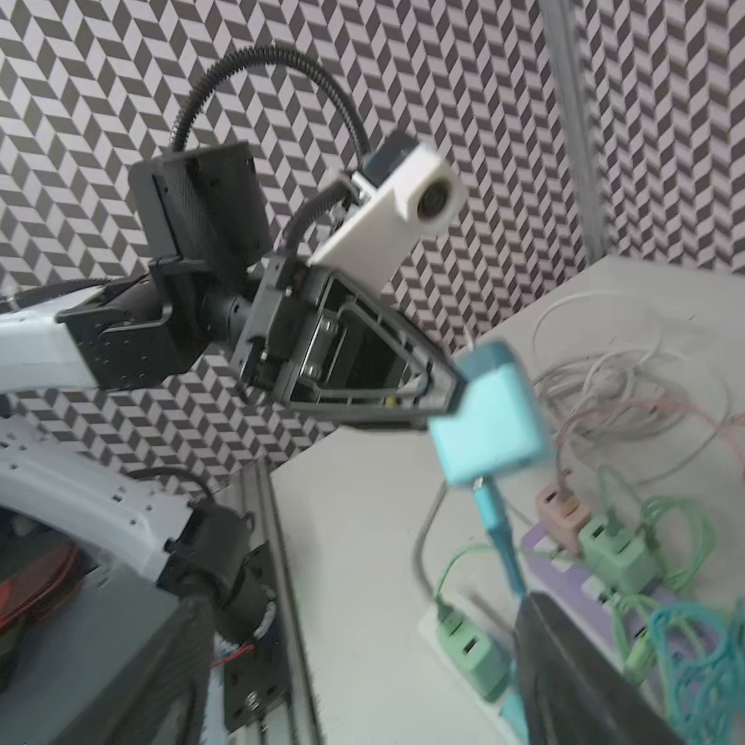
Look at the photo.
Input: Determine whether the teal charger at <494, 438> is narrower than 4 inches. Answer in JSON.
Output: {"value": true}
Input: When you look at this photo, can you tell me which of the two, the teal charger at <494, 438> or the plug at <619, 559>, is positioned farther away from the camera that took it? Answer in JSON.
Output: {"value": "plug"}
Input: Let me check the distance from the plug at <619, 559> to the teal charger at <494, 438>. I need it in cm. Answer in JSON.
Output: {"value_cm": 20.1}
